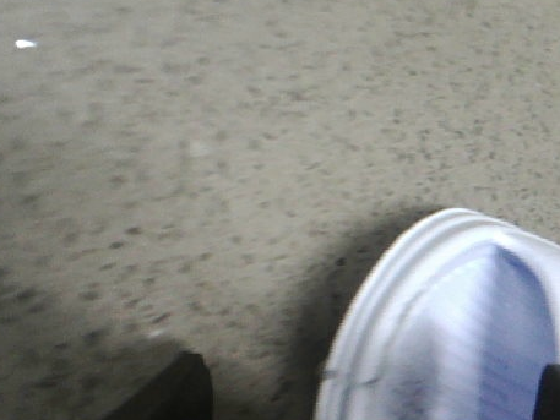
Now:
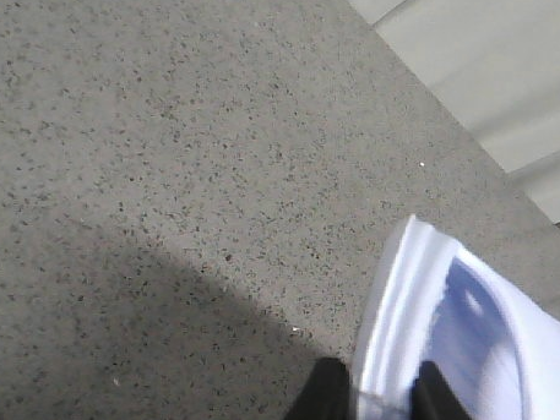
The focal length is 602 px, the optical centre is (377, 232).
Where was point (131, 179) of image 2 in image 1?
[410, 74]
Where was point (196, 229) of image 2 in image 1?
[490, 157]
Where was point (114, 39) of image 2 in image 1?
out of view
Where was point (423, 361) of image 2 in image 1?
moved
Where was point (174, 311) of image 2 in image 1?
hidden
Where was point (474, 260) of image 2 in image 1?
moved
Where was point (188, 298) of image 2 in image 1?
hidden
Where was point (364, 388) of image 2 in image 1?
moved
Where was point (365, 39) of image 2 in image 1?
out of view
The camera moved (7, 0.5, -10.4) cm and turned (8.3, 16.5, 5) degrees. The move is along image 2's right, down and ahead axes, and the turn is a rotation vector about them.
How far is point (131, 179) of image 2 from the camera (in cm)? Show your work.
Match in image 1: (410, 74)
Lens distortion: small
Corrected for the turn = (410, 74) rotated by (-8.3, -16.5, -5) degrees = (225, 167)
Shift in x = 225 − 131 = 94 px
Pixels from centre = 225 − 377 = -152 px
Depth = (focal length × move right − pixels from centre × move ahead) / shift = (602 × 7 − (-152) × (-10.4)) / 94 = (4214 − 1580.8) / 94 = 2633.2 / 94 = 28.0 cm
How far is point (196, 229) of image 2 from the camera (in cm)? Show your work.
Match in image 1: (490, 157)
Lens distortion: small
Corrected for the turn = (490, 157) rotated by (-8.3, -16.5, -5) degrees = (312, 244)
Shift in x = 312 − 196 = 116 px
Pixels from centre = 312 − 377 = -65 px
Depth = (focal length × move right − pixels from centre × move ahead) / shift = (602 × 7 − (-65) × (-10.4)) / 116 = (4214 − 676) / 116 = 3538 / 116 = 30.5 cm
